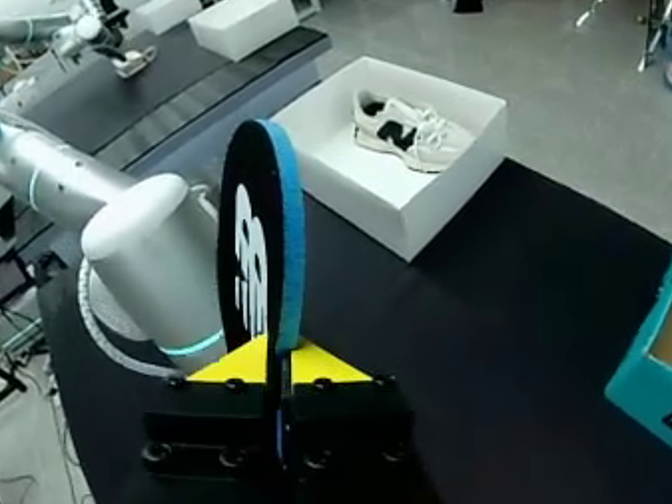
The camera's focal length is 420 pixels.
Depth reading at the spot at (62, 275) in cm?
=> approximately 90.0cm
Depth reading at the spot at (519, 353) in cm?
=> approximately 56.1cm
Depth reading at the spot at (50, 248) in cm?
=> approximately 109.5cm
